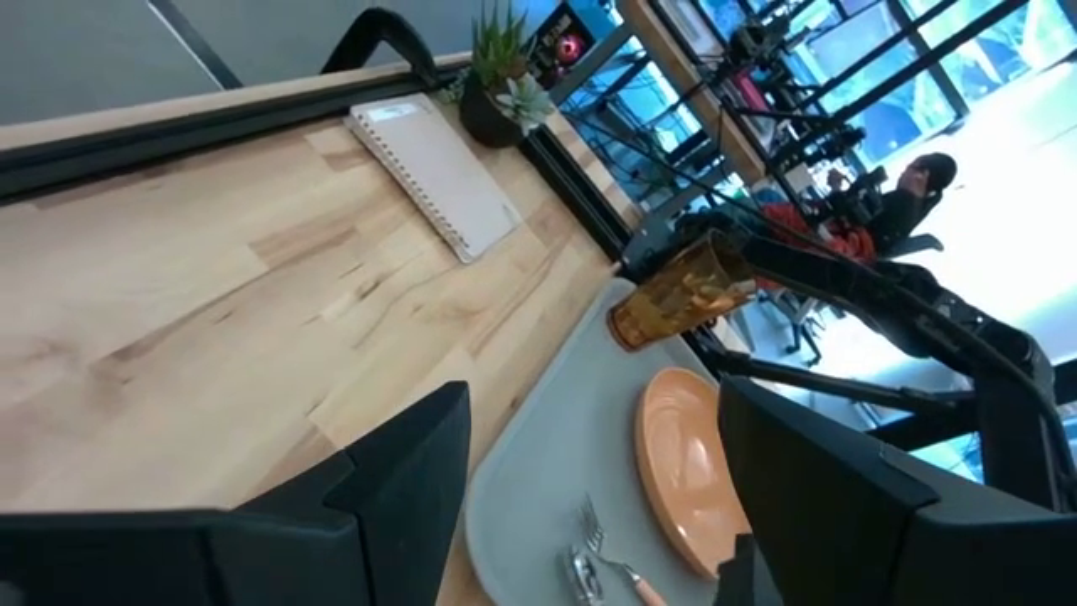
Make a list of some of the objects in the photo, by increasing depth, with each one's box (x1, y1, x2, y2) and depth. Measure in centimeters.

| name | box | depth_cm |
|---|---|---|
| fork | [581, 495, 666, 606] | 48.0 |
| gray tray | [464, 279, 717, 606] | 51.9 |
| spiral notebook | [345, 94, 522, 263] | 55.7 |
| office chair | [150, 0, 443, 91] | 59.2 |
| potted succulent plant | [459, 0, 555, 148] | 60.4 |
| orange plate | [634, 367, 751, 577] | 62.6 |

